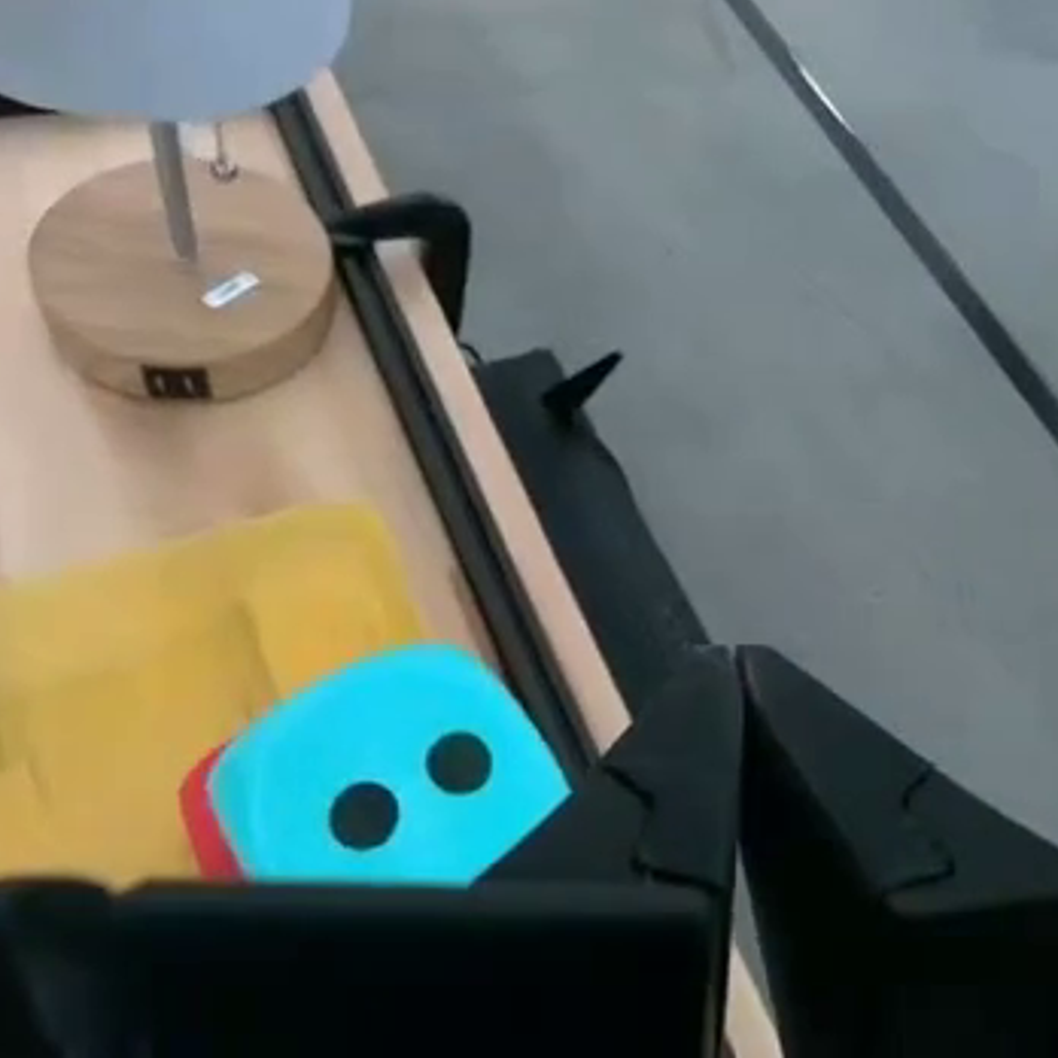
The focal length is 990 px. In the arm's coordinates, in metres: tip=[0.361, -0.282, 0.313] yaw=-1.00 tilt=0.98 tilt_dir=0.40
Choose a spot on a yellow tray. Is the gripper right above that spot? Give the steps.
Yellow tray: pixel (47, 694)
Where the gripper would land: (457, 1038)
Gap right in the image: about -0.178 m
Gap up in the image: about 0.118 m
Image right, in the arm's axes = (cos(yaw), sin(yaw)) = (cos(-1.00), sin(-1.00)) = (0.540, -0.841)
Image up, in the arm's axes = (-sin(yaw), cos(yaw)) = (0.841, 0.540)
Move = gap right * image right + gap up * image up = -0.178 * (0.540, -0.841) + 0.118 * (0.841, 0.540) = (0.003, 0.213) m
Goal = tip + move = (0.361, -0.282) + (0.003, 0.213) = (0.364, -0.069) m
Length of the move = sqrt(0.003^2 + 0.213^2) = 0.213 m
Lined up (within 0.02 m)? 0.213 >= 0.02, so no
